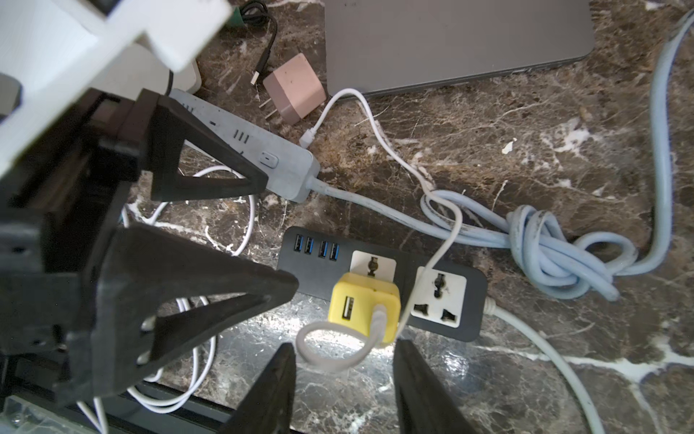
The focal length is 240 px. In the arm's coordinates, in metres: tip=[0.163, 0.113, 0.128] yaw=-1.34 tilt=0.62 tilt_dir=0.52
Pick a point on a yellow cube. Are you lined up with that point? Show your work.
Yellow cube: at (362, 309)
Going straight down, the gripper lands at: (363, 318)
Error right in the picture ≈ -0.001 m
Error up in the picture ≈ 0.005 m
Picture right, in the arm's axes = (cos(yaw), sin(yaw)) = (cos(-1.34), sin(-1.34)) = (0.229, -0.973)
Picture up, in the arm's axes = (-sin(yaw), cos(yaw)) = (0.973, 0.229)
Move = error right × picture right + error up × picture up = -0.001 × (0.229, -0.973) + 0.005 × (0.973, 0.229) = (0.005, 0.002) m
New position = tip + move = (0.163, 0.113) + (0.005, 0.002) = (0.168, 0.115) m
Distance to move = √(0.005² + 0.002²) = 0.005 m
Lined up (within 0.02 m)? 0.005 < 0.02, so yes
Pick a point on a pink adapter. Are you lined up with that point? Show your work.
Pink adapter: at (294, 90)
Going straight down, the gripper lands at: (363, 318)
Error right in the picture ≈ -0.067 m
Error up in the picture ≈ 0.170 m
Picture right, in the arm's axes = (cos(yaw), sin(yaw)) = (cos(-1.34), sin(-1.34)) = (0.229, -0.973)
Picture up, in the arm's axes = (-sin(yaw), cos(yaw)) = (0.973, 0.229)
Move = error right × picture right + error up × picture up = -0.067 × (0.229, -0.973) + 0.170 × (0.973, 0.229) = (0.150, 0.104) m
New position = tip + move = (0.163, 0.113) + (0.150, 0.104) = (0.313, 0.217) m
Distance to move = √(0.150² + 0.104²) = 0.183 m
Lined up (within 0.02 m)? 0.183 ≥ 0.02, so no
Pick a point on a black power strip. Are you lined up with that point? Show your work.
Black power strip: at (319, 274)
Going straight down, the gripper lands at: (363, 318)
Error right in the picture ≈ -0.041 m
Error up in the picture ≈ 0.019 m
Picture right, in the arm's axes = (cos(yaw), sin(yaw)) = (cos(-1.34), sin(-1.34)) = (0.229, -0.973)
Picture up, in the arm's axes = (-sin(yaw), cos(yaw)) = (0.973, 0.229)
Move = error right × picture right + error up × picture up = -0.041 × (0.229, -0.973) + 0.019 × (0.973, 0.229) = (0.009, 0.044) m
New position = tip + move = (0.163, 0.113) + (0.009, 0.044) = (0.172, 0.157) m
Distance to move = √(0.009² + 0.044²) = 0.045 m
Lined up (within 0.02 m)? 0.045 ≥ 0.02, so no
